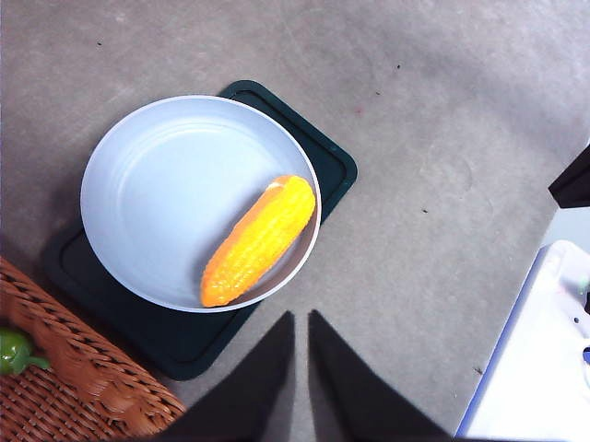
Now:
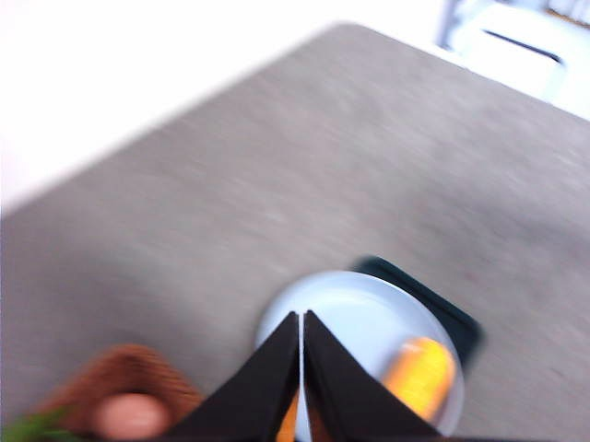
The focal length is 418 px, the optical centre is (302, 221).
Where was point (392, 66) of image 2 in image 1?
out of view
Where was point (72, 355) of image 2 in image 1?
out of view
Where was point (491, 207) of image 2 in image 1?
[393, 30]
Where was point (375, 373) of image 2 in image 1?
[234, 210]
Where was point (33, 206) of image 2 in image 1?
out of view
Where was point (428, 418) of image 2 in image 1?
[282, 255]
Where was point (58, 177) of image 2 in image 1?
out of view
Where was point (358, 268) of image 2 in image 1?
[226, 93]
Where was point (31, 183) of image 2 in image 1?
out of view
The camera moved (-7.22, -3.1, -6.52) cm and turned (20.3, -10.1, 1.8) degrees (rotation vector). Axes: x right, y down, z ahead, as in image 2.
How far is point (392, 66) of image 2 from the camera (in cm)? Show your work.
Same point in image 1: out of view, so can't triangulate
Estimated depth ≈ 87.9 cm
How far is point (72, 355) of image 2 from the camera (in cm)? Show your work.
Same point in image 1: out of view, so can't triangulate
Estimated depth ≈ 45.7 cm
